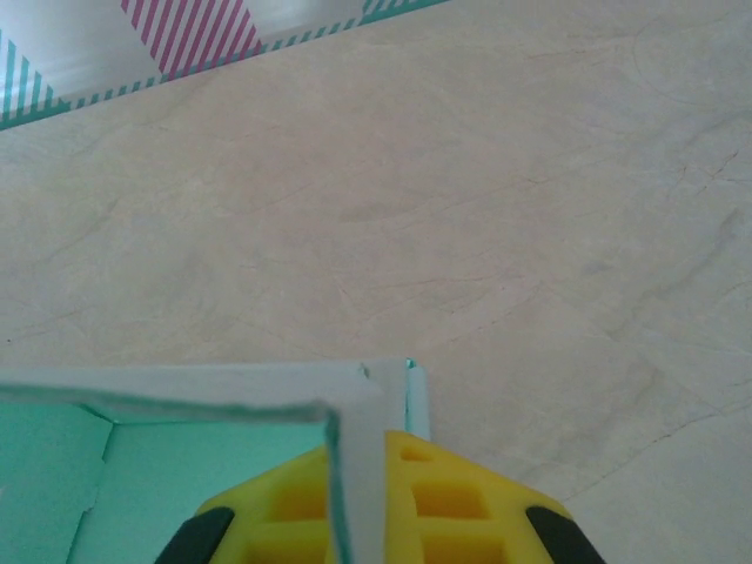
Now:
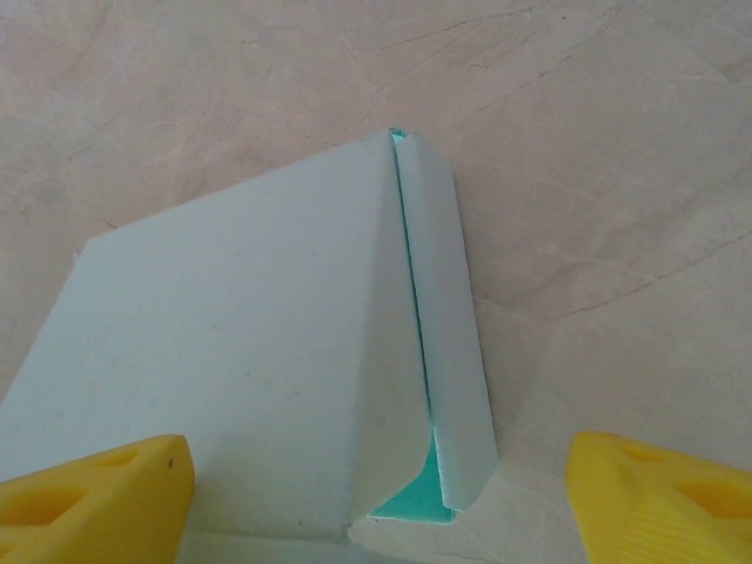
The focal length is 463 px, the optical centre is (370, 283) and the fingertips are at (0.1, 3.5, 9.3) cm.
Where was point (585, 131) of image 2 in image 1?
[529, 363]
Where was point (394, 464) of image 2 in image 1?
out of view
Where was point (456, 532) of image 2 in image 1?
out of view
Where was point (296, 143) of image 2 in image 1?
[286, 351]
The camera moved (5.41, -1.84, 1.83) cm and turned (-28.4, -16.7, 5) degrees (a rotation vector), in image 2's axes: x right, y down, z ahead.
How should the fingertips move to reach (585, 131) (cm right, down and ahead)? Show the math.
In image 1: (529, 363)
Lens distortion: small
Corrected for the turn = (529, 363) rotated by (28.4, 16.7, -5) degrees = (715, 94)
Shift in x = 715 − 585 = 130 px
Pixels from centre = 715 − 370 = 345 px
Depth = (focal length × move right − pixels from centre × move ahead) / shift = (463 × 5.41 − 345 × 1.83) / 130 = (2504.83 − 631.35) / 130 = 1873.48 / 130 = 14.4 cm
Right of the camera = (x − centre x) × depth / focal length = (585 − 370) × 14.4 / 463 = 6.7 cm
Down from the camera = (y − centre y) × depth / focal length = (131 − 283) × 14.4 / 463 = -4.7 cm
From the fingertips = (right, down, depth) − fingertips = (6.7, -4.7, 14.4) − (0.1, 3.5, 9.3) = (6.6, -8.2, 5.1) cm
Between the fingers? no
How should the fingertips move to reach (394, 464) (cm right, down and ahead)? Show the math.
In image 1: out of view, so can't triangulate
Depth by eye ≈ 9.8 cm
Right of the camera = (x − centre x) × depth / focal length = (394 − 370) × 9.8 / 463 = 0.5 cm
Down from the camera = (y − centre y) × depth / focal length = (464 − 283) × 9.8 / 463 = 3.8 cm
From the fingertips = (right, down, depth) − fingertips = (0.5, 3.8, 9.8) − (0.1, 3.5, 9.3) = (0.4, 0.3, 0.5) cm
Between the fingers? yes
